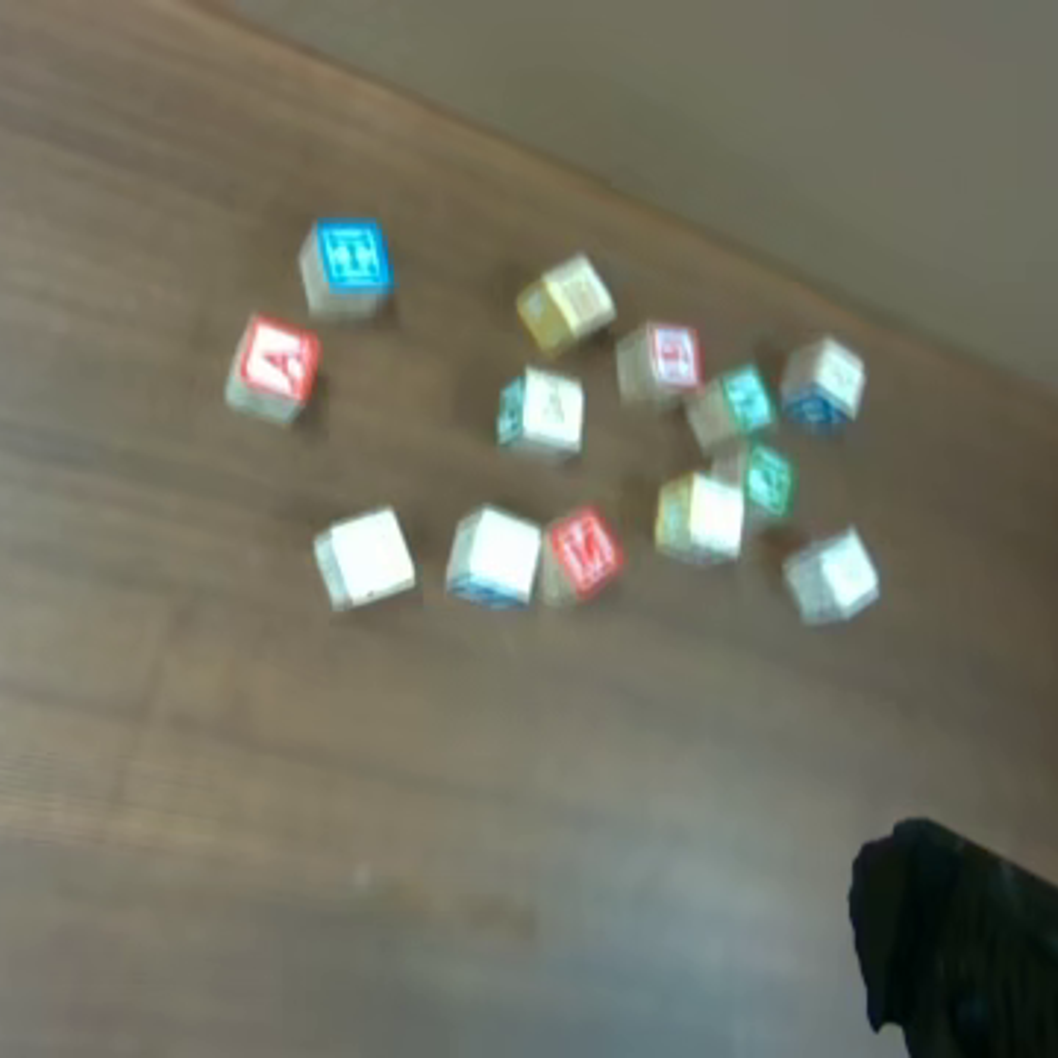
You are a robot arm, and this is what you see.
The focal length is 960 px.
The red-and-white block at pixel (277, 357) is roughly 3.2 cm across.
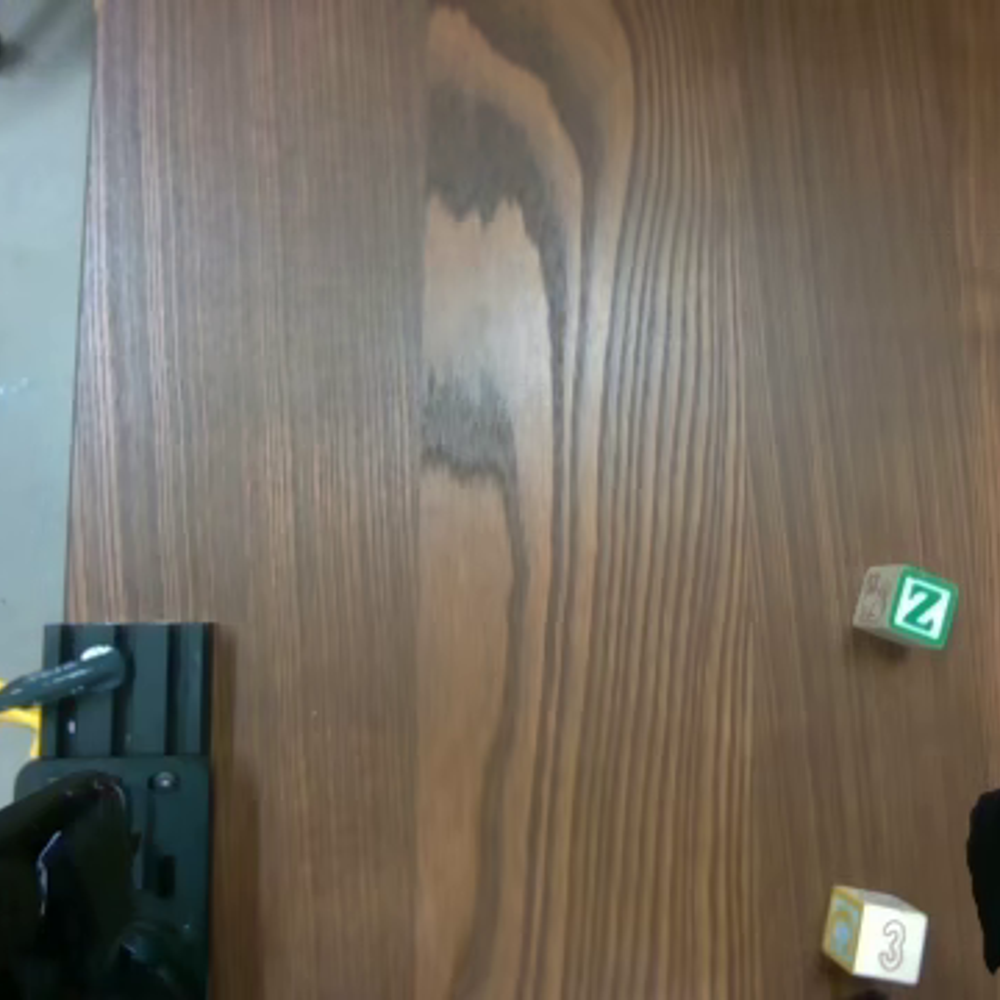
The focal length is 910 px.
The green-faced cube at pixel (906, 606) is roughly 4.0 cm across.
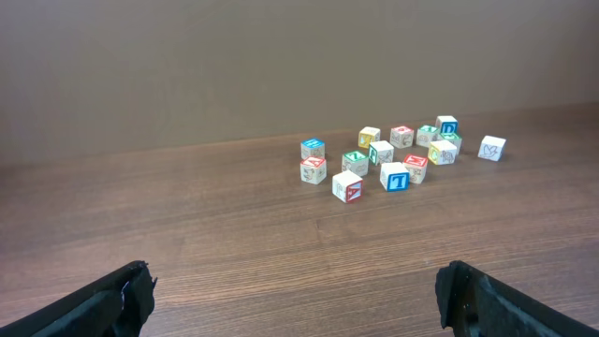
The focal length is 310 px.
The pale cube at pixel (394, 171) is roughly 4.0 cm across.
